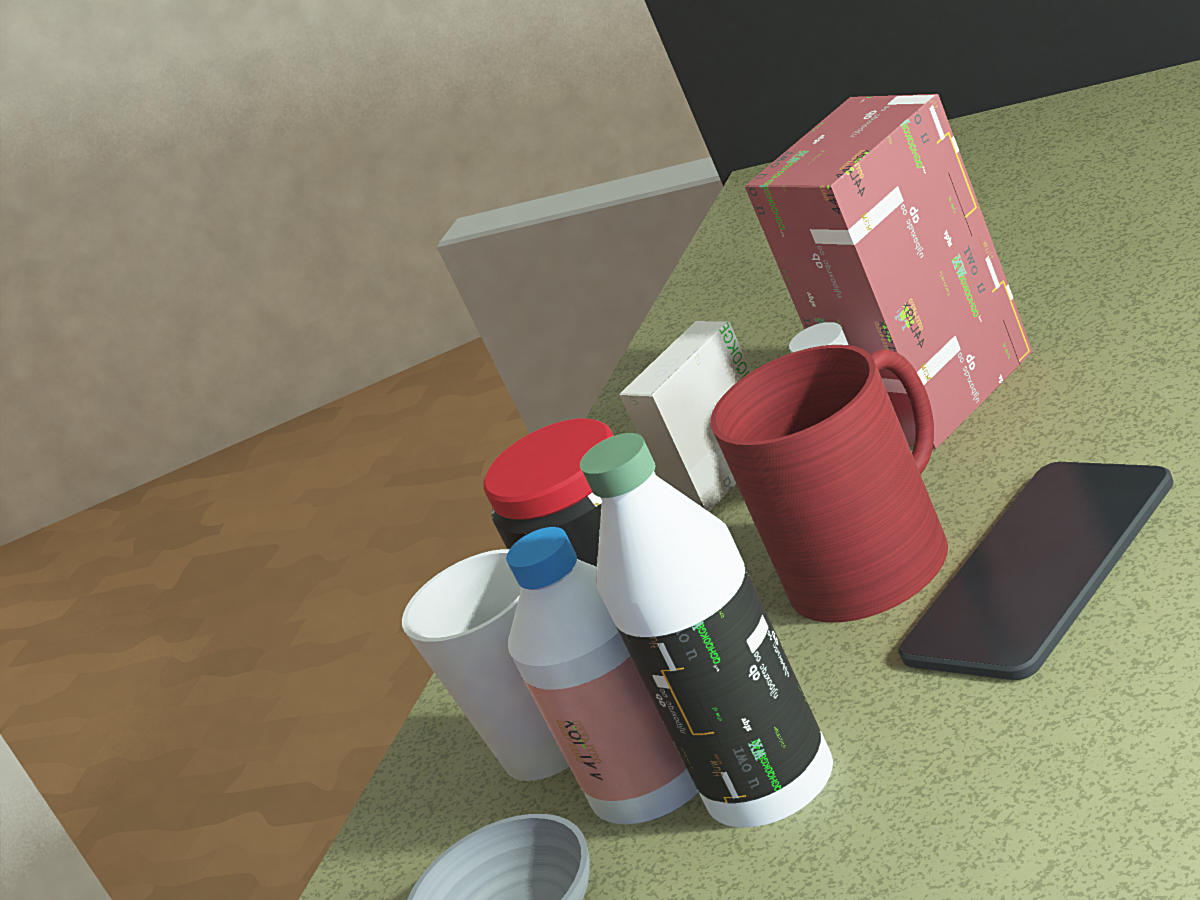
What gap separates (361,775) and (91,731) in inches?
22.64

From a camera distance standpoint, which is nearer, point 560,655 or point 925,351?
point 560,655

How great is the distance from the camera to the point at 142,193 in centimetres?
362.9

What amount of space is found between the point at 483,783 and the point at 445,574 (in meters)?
0.110

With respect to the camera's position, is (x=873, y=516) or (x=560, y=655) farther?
(x=873, y=516)

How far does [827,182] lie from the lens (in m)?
1.169

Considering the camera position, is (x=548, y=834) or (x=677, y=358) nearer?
(x=548, y=834)

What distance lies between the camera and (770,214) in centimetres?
121.1

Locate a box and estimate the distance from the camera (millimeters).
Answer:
(686, 408), 1262 millimeters

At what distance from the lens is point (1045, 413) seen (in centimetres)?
122.3

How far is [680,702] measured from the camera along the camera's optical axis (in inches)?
39.06

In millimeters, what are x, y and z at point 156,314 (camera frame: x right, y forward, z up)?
(-739, 3722, 226)

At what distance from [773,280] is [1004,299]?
10.73 inches

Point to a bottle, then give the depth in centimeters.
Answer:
[590,686], 102.1 centimeters

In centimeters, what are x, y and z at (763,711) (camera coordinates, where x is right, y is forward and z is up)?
(7.3, 99.6, -11.7)

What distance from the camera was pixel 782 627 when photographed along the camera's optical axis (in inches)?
45.30

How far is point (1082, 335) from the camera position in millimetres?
1279

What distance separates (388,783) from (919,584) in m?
0.298

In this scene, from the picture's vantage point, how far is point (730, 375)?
128.7cm
